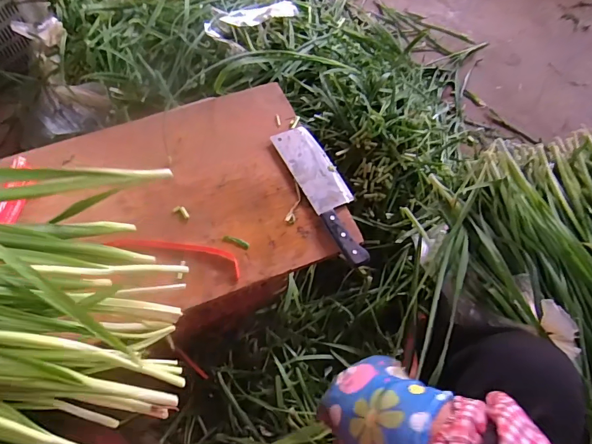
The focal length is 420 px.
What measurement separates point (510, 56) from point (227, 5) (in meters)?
0.931

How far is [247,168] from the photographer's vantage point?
70.7 centimetres

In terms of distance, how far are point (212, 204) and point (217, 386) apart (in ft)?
1.167

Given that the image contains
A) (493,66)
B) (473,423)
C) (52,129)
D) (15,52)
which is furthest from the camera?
(493,66)

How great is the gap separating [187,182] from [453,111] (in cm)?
86.6

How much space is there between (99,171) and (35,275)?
0.109 metres

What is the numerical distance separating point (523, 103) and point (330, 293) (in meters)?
0.869

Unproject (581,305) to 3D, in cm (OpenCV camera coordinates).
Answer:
(35.0, 10.2, 50.8)

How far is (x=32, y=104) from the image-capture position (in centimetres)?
100.4

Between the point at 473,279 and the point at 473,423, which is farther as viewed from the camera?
the point at 473,279

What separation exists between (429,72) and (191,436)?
44.38 inches

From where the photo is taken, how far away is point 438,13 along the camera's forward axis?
147.3cm

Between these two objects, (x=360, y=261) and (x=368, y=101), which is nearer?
(x=360, y=261)

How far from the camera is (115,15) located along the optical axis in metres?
0.981

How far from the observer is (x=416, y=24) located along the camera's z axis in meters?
1.415

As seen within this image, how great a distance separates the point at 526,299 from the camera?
0.508 m

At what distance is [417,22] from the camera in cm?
142.1

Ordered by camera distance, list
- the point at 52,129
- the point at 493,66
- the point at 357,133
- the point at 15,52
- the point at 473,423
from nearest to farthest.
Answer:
the point at 473,423 < the point at 357,133 < the point at 52,129 < the point at 15,52 < the point at 493,66

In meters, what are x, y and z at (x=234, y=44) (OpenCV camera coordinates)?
(-0.136, -0.395, 0.922)

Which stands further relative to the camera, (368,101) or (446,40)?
(446,40)

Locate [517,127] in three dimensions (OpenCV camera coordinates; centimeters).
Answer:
(65.3, -28.0, 122.6)

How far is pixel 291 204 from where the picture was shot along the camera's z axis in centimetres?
66.7

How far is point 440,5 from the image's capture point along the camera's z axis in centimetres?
153.5
